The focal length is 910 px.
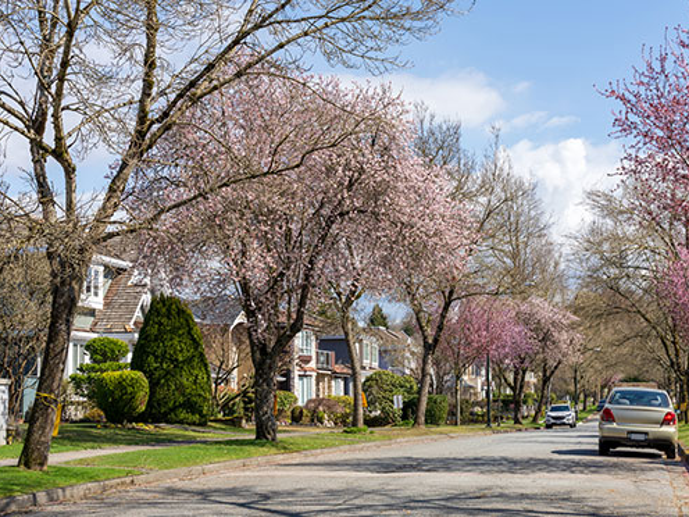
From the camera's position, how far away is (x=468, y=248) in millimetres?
33065

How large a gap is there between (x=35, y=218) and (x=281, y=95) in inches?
420

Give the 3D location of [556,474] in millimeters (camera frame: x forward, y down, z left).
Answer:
(16360, 3903, -3827)

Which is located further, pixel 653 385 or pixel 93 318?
pixel 653 385

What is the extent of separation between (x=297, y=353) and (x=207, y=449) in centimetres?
3013

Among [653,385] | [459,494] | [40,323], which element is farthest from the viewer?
[653,385]

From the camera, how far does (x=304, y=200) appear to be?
23.5 m

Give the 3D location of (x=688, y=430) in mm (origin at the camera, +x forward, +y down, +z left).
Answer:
(37580, 7153, -14331)

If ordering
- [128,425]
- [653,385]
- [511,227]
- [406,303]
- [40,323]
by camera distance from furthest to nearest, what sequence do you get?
1. [653,385]
2. [511,227]
3. [406,303]
4. [128,425]
5. [40,323]

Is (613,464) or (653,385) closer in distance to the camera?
(613,464)

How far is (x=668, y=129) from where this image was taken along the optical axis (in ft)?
61.5

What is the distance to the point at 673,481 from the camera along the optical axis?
16.0 m

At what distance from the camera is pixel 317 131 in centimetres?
2192

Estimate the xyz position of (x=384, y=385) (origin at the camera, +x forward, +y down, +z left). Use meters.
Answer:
(52.24, 7.29, -2.27)

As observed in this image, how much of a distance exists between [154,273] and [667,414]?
13.8 metres

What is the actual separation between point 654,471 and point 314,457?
860 cm

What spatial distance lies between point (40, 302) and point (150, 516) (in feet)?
41.3

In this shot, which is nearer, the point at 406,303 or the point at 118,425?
the point at 118,425

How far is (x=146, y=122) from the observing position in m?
15.5

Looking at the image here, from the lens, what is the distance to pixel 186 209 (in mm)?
22001

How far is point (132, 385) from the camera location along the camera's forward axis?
3035 cm

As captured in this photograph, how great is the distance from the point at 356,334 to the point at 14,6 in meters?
29.1

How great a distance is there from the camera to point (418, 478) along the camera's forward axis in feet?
50.7
